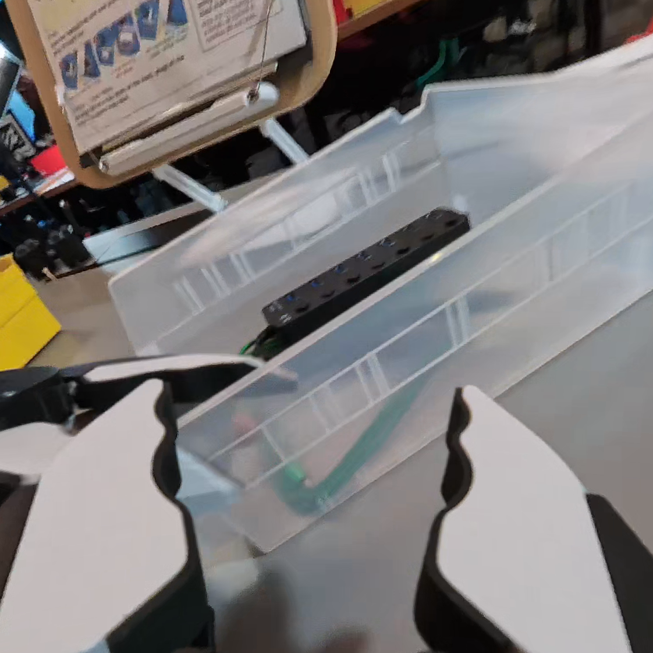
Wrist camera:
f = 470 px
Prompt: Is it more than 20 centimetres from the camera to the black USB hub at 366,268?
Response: Yes.

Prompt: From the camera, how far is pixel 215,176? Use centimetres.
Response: Approximately 221.7 centimetres.

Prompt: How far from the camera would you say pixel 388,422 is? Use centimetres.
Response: It's about 21.6 centimetres away.

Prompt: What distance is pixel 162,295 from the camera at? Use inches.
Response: Approximately 13.8 inches.

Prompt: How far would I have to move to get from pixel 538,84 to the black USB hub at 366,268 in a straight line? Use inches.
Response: The distance is about 5.7 inches.

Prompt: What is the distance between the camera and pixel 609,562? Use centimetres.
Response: Close to 7.1 centimetres.

